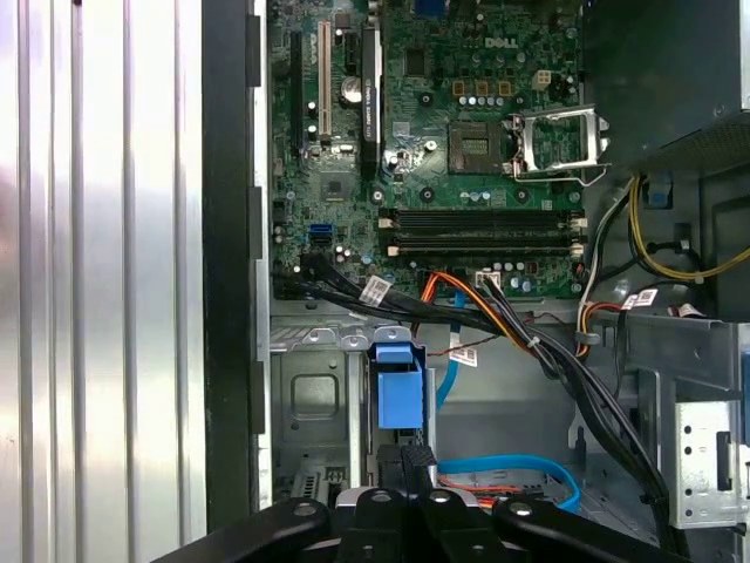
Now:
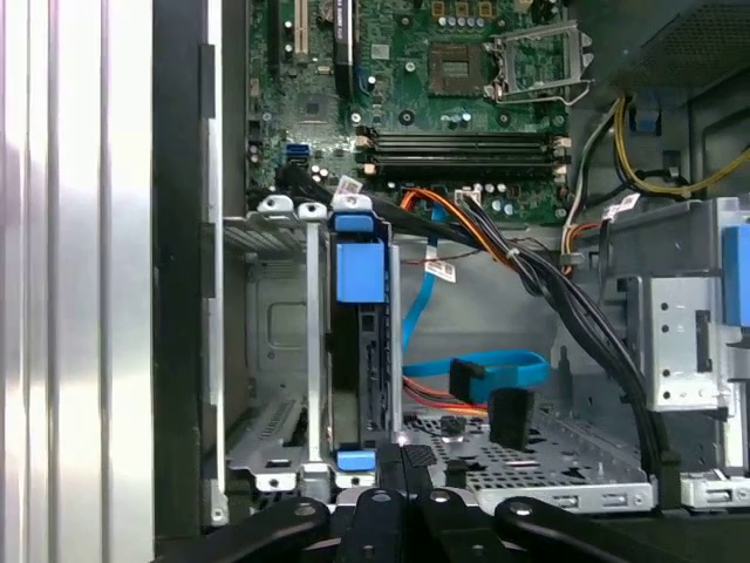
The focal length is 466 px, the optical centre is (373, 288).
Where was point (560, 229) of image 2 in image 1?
[576, 302]
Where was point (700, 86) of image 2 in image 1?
[712, 169]
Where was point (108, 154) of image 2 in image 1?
[132, 228]
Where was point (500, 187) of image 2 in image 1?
[519, 265]
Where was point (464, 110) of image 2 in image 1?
[483, 188]
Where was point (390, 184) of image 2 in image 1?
[412, 264]
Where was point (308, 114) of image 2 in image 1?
[331, 192]
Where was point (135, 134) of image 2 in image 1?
[158, 208]
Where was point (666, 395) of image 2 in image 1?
[688, 513]
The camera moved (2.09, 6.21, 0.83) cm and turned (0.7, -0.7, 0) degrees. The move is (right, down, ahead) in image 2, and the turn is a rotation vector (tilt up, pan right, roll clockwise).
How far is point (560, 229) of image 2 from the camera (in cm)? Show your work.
Match in image 1: (576, 302)
Lens distortion: small
Without the rotation = (576, 302) rotated by (-0.7, 0.7, 0) degrees = (583, 308)
Parallax in y = 308 - 229 = 79 px
Pixels from centre = 308 - 288 = 20 px
Depth = (focal length * move down - pixels from centre * move ahead) / parallax = (466 * 6.21 - 20 * 0.83) / 79 = (2893.86 - 16.6) / 79 = 2877.26 / 79 = 36.4 cm
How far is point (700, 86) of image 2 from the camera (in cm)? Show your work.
Match in image 1: (712, 169)
Lens distortion: small
Without the rotation = (712, 169) rotated by (-0.7, 0.7, 0) degrees = (720, 174)
Parallax in y = 174 - 86 = 88 px
Pixels from centre = 174 - 288 = -114 px
Depth = (focal length * move down - pixels from centre * move ahead) / parallax = (466 * 6.21 - (-114) * 0.83) / 88 = (2893.86 - (-94.62)) / 88 = 2988.48 / 88 = 34.0 cm
